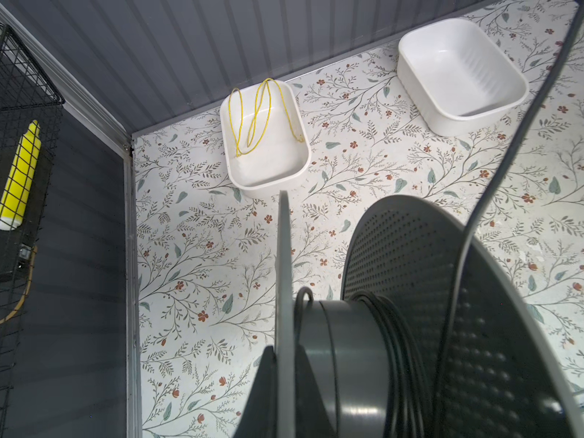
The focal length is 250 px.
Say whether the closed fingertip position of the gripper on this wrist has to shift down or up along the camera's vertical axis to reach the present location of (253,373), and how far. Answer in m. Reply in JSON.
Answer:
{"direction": "down", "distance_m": 0.183}

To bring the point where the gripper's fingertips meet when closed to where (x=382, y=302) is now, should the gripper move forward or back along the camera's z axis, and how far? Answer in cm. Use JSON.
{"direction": "forward", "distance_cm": 4.5}

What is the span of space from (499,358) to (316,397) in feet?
0.18

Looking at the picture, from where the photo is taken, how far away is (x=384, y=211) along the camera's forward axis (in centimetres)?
15.1

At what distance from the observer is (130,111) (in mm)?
612

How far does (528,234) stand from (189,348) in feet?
1.97

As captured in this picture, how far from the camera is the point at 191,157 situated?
57.5 centimetres

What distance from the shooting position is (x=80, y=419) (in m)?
0.36

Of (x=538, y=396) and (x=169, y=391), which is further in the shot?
(x=169, y=391)

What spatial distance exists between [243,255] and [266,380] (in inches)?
15.97

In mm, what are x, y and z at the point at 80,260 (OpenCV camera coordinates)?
(-388, 70, 435)

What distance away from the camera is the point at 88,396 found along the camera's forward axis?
378 millimetres

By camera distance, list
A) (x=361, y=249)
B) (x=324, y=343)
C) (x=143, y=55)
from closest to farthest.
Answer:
(x=324, y=343), (x=361, y=249), (x=143, y=55)

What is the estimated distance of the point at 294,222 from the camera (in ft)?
1.59

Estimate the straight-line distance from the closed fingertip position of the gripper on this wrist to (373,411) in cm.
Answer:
4.6

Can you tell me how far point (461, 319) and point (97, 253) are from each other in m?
0.59

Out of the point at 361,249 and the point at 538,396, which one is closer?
the point at 538,396

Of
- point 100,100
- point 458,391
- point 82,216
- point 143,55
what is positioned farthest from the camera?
point 100,100

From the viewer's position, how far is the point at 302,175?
1.525 ft

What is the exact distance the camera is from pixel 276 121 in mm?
577

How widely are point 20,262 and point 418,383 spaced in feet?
1.03

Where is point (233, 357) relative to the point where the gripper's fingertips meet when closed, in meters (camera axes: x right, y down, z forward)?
(-0.094, 0.166, 0.314)

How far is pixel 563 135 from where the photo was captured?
0.48 meters

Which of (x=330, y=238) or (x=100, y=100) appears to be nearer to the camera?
(x=330, y=238)

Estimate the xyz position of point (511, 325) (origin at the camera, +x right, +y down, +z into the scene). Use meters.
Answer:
(0.061, 0.028, 0.071)

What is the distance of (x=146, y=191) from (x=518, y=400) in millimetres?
636

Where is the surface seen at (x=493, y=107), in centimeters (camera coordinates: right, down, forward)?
(40.5, -21.0, 51.3)
